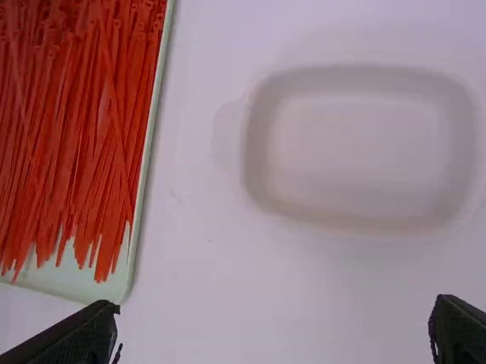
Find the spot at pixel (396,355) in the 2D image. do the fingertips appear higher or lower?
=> The fingertips are higher in the 2D image.
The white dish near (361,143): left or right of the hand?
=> In this image, the white dish near (361,143) sits on the gripper's right.
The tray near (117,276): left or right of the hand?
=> In this image, the tray near (117,276) sits on the gripper's left.
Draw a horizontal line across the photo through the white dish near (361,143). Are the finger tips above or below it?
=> The finger tips appear below the white dish near (361,143) in the photo.
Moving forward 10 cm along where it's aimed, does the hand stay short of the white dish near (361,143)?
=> yes
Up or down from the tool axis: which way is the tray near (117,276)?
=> To aim directly at the tray near (117,276), the end effector must shift, in its own frame, down.
